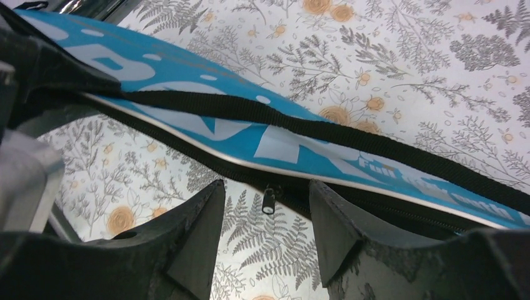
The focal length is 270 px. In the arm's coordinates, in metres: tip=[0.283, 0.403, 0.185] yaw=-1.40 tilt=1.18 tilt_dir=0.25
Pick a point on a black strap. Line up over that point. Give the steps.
Black strap: pixel (230, 107)
Where the gripper would land: (295, 211)
Offset right in the picture ~ -0.037 m
Offset up in the picture ~ 0.070 m
Picture right, in the arm's axes = (cos(yaw), sin(yaw)) = (cos(-1.40), sin(-1.40)) = (0.170, -0.985)
Picture up, in the arm's axes = (-sin(yaw), cos(yaw)) = (0.985, 0.170)
Move = offset right * picture right + offset up * picture up = -0.037 * (0.170, -0.985) + 0.070 * (0.985, 0.170) = (0.063, 0.048) m
Target = tip + move = (0.283, 0.403) + (0.063, 0.048) = (0.346, 0.451) m
Distance to move = sqrt(0.063**2 + 0.048**2) = 0.079 m
Lined up before the move (within 0.02 m)? 0.079 >= 0.02, so no
